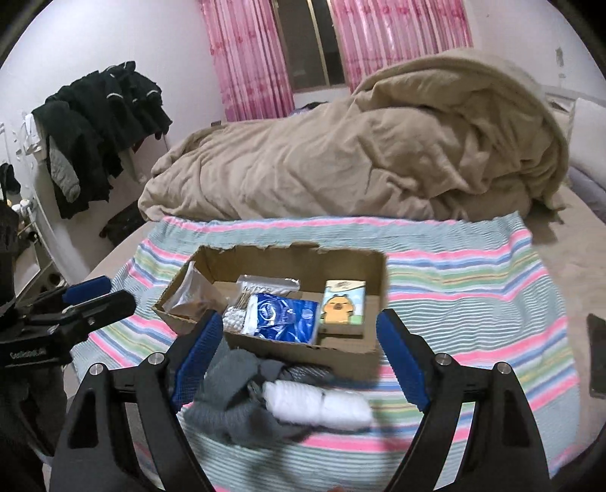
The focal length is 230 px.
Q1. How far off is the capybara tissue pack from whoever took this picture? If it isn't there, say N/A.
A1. 0.237 metres

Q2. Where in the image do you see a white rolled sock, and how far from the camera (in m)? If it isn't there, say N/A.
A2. (x=318, y=403), 0.154 metres

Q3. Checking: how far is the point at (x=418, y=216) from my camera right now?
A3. 0.388 metres

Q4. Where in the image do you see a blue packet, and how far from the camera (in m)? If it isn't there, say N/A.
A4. (x=282, y=314), 0.223 metres

